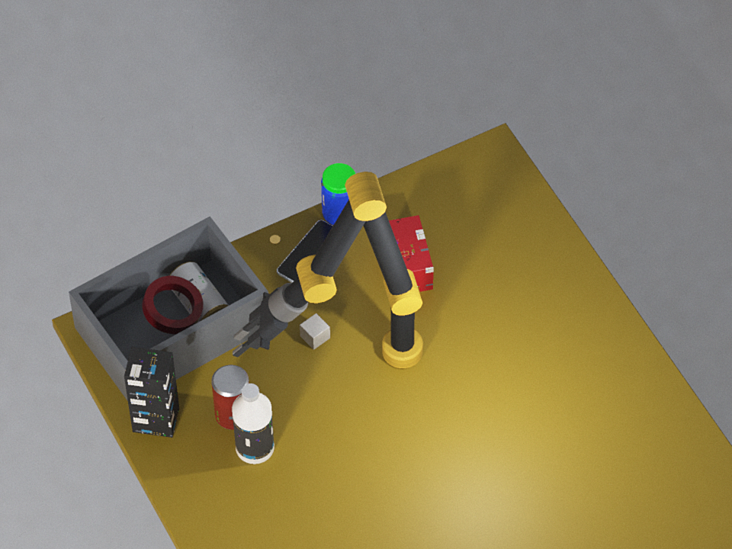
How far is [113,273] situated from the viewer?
16.464 ft

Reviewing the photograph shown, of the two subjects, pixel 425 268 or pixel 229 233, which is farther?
pixel 229 233

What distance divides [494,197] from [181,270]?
0.622 meters

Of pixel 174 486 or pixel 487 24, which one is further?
pixel 487 24

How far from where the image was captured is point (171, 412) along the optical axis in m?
4.918

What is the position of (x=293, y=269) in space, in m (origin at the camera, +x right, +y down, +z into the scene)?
(-0.136, -0.009, 5.155)

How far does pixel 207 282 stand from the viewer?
5077mm

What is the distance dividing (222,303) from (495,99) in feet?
4.832

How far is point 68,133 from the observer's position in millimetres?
6289

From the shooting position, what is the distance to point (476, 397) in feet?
16.418

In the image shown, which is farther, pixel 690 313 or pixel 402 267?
pixel 690 313

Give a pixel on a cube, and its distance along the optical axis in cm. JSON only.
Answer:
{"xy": [314, 331], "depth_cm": 504.1}

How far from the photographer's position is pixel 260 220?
6.148m

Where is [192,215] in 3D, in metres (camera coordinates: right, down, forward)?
(-0.386, -0.131, 6.157)

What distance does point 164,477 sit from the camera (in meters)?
4.917

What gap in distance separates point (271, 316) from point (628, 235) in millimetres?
1535

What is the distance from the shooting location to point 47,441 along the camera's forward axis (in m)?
5.834

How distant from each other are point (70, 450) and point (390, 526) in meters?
1.173
